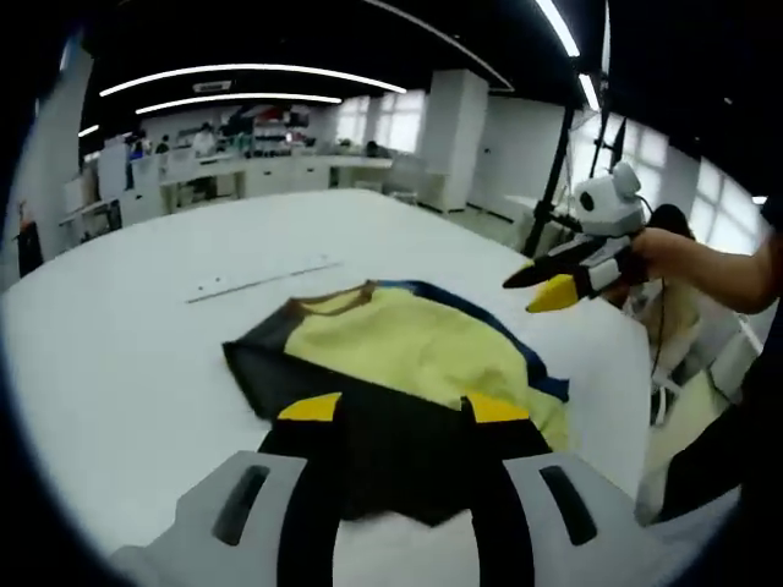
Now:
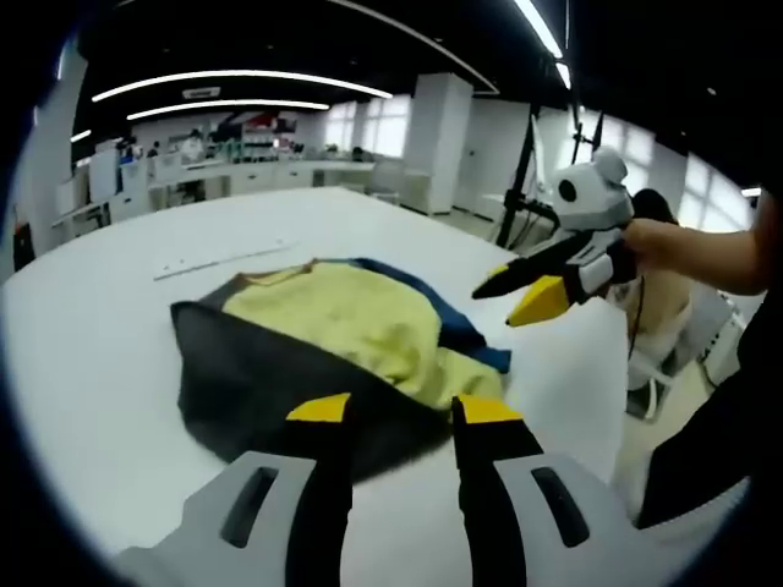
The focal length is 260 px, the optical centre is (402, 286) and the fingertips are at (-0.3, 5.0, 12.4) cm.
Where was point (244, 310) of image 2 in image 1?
[311, 348]
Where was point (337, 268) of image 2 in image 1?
[397, 295]
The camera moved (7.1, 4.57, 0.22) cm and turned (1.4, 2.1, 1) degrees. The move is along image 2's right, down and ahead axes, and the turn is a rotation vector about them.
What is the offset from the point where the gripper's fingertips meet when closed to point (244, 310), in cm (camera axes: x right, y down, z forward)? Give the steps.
Match in image 1: (311, 348)
Lens distortion: too large to triangulate
Depth by eye ≈ 24.9 cm
Right of the camera ≈ -17.5 cm
Down from the camera ≈ 2.6 cm
From the fingertips = (right, down, depth) − fingertips = (-17.5, 2.6, 24.9) − (-0.3, 5.0, 12.4) = (-17.2, -2.4, 12.5) cm
Is that point where the fingertips would close? no
